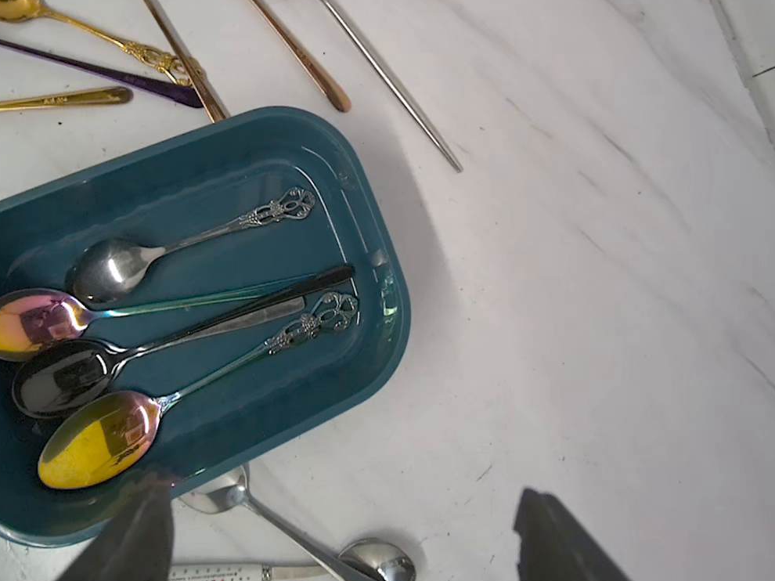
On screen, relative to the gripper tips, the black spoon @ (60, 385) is higher.
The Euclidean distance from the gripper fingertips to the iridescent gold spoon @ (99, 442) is 0.255 metres.
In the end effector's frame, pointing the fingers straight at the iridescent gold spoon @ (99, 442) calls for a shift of 0.140 metres to the left and 0.149 metres down.
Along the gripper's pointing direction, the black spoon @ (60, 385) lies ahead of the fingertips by 0.169 metres.
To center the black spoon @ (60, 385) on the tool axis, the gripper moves 0.165 metres to the left and 0.126 metres down.
